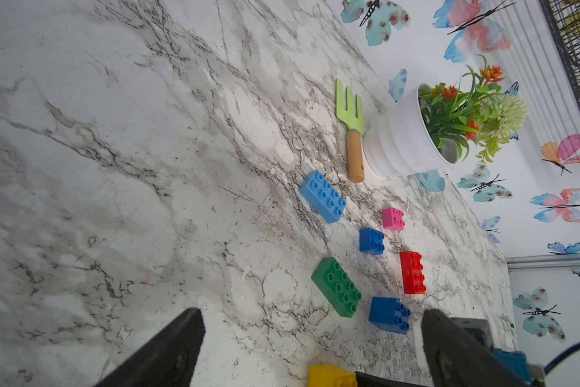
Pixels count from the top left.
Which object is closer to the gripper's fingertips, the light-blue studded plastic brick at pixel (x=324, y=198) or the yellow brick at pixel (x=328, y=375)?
The yellow brick
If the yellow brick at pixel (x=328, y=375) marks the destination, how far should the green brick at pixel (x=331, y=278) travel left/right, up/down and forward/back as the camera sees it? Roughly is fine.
Left: 1 cm / down: 7 cm / back: 5 cm
